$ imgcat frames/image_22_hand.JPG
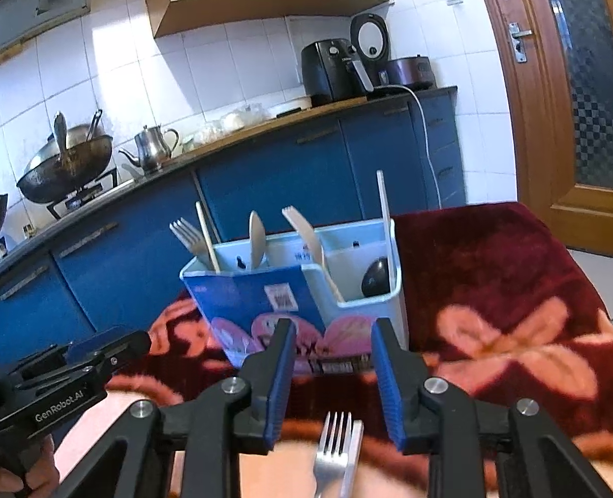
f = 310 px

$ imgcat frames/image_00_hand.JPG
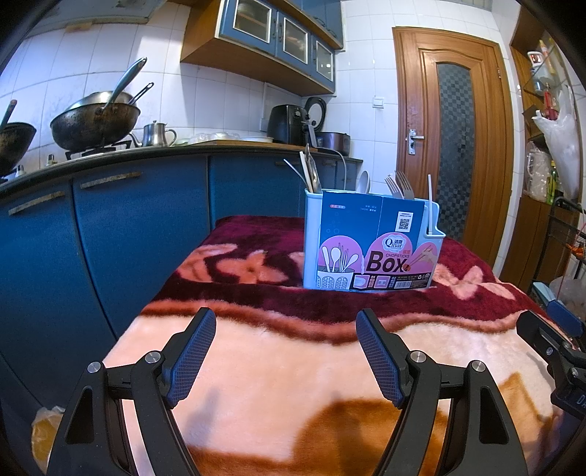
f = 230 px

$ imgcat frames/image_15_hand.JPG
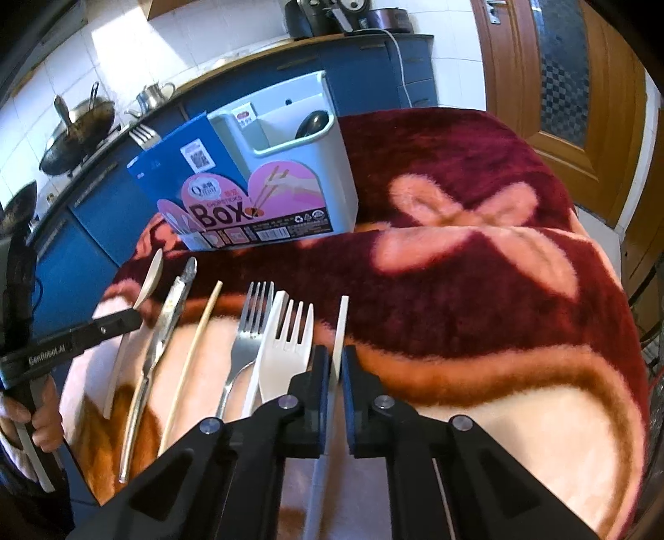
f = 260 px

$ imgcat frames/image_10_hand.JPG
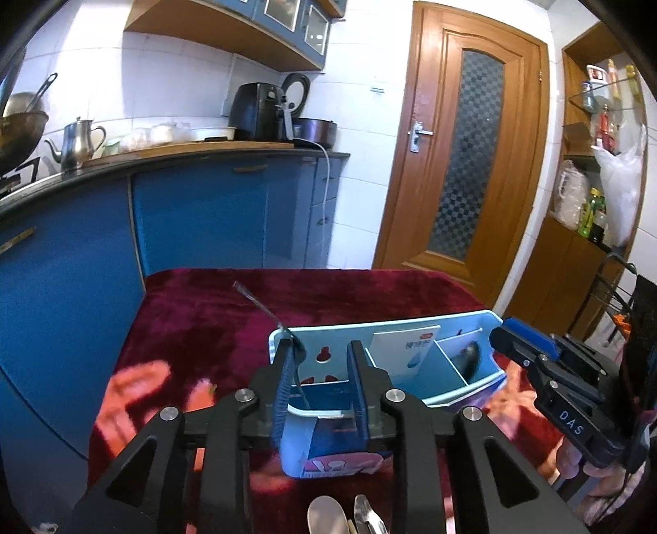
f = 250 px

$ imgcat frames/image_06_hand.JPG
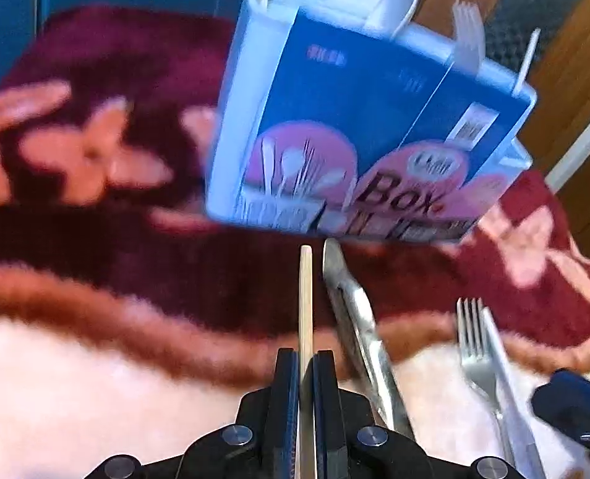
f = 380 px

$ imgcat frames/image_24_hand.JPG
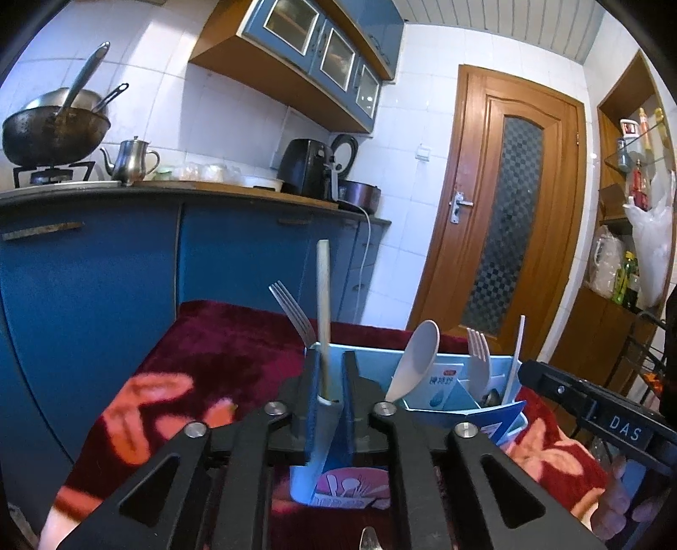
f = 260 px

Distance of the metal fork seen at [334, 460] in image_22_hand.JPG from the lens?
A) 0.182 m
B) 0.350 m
A
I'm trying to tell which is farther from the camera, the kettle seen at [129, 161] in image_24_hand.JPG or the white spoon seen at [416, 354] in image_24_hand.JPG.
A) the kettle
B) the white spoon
A
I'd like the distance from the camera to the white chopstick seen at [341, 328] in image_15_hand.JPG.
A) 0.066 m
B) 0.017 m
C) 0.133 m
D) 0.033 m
C
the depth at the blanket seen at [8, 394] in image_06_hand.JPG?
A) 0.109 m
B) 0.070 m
A
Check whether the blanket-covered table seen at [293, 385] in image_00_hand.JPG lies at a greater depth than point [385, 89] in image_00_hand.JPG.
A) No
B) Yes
A
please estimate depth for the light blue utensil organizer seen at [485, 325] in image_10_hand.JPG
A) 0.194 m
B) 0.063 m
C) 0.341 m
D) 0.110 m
A
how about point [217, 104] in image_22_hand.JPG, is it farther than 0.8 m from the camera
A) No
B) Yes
B
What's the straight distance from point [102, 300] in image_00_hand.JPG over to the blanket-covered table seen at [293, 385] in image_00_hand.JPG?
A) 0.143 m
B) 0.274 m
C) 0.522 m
C
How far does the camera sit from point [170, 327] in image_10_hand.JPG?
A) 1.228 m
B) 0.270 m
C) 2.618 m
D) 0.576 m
B
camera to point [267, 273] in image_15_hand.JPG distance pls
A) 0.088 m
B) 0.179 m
B
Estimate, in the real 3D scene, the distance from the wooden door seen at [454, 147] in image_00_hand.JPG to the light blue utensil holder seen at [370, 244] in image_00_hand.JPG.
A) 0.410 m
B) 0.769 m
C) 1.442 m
C
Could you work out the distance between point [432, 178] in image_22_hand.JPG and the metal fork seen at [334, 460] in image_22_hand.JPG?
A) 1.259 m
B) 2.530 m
A
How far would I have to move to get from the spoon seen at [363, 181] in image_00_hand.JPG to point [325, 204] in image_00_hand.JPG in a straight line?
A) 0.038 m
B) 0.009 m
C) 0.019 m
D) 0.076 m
D
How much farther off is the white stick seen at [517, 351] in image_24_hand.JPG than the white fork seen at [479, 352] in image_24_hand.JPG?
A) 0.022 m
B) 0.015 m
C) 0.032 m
C
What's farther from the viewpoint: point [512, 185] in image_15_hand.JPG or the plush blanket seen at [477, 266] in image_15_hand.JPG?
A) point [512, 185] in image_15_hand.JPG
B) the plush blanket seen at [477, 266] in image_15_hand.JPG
A
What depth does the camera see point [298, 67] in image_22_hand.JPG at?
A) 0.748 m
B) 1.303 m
B
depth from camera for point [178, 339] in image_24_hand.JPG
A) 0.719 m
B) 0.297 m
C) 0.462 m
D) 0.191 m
B
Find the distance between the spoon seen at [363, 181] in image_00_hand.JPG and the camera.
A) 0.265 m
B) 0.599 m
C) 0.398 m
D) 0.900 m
A
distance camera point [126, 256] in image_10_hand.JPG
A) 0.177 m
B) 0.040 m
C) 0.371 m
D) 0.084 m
C
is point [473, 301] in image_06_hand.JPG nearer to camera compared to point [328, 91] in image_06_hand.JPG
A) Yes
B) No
B
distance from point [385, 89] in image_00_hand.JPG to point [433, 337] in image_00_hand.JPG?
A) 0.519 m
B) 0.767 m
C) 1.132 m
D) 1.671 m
D
